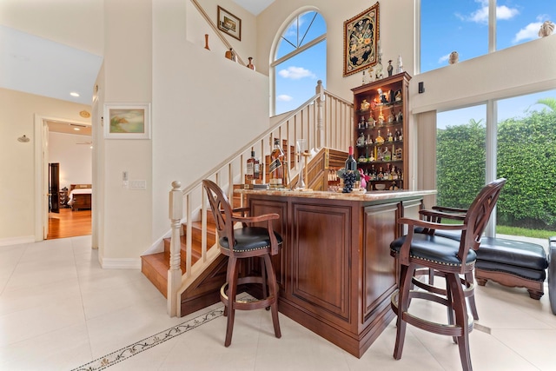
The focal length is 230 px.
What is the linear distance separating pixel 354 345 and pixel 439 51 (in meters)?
4.22

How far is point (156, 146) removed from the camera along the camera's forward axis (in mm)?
3182

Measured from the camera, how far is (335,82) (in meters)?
4.79

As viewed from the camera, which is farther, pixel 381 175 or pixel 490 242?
pixel 381 175

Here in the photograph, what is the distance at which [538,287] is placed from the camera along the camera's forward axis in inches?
90.0

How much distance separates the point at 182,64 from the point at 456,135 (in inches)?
165

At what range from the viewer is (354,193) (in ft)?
4.96

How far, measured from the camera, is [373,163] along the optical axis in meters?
4.03

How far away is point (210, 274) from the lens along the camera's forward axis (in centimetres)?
221

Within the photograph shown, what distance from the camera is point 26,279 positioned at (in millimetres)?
2740

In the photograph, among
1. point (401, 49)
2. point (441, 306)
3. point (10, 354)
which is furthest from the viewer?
point (401, 49)

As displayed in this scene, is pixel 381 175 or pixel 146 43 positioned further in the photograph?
pixel 381 175

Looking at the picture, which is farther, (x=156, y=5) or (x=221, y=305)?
(x=156, y=5)

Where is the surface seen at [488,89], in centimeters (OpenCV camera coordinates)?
(280, -127, 309)

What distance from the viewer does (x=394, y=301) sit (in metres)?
1.73

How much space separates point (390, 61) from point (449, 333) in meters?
3.82

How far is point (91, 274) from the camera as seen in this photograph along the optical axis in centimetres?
293

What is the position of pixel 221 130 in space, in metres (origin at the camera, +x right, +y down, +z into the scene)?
(-0.95, -0.93, 3.93)

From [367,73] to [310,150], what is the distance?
6.95 feet

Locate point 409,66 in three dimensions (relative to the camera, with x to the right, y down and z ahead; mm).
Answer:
(2132, -1928, 3760)

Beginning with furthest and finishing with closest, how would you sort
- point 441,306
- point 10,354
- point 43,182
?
point 43,182 > point 441,306 > point 10,354

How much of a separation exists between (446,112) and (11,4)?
5.78 metres

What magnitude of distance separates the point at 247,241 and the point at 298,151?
0.93 meters
